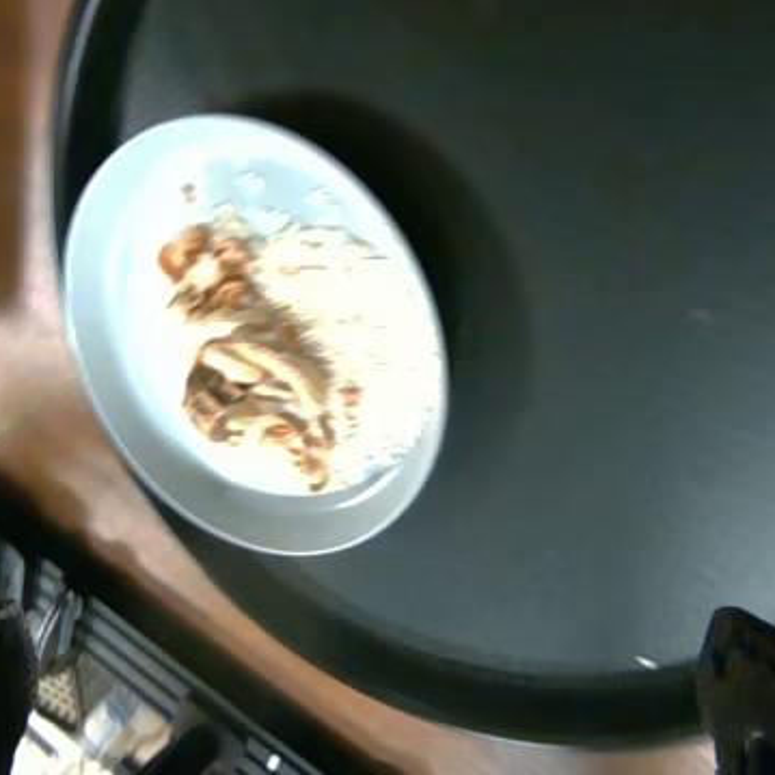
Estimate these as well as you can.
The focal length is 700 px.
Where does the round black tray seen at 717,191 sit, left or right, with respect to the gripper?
Looks like right.
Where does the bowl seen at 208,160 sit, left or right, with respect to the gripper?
Looks like left.
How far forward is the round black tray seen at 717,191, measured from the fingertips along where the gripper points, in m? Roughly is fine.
I'd say 0.14 metres.
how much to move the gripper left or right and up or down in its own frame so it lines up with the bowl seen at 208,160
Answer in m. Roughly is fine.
You'd move 0.06 metres left and 0.04 metres up.
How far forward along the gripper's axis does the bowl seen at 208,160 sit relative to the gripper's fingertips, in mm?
It's 218 millimetres.
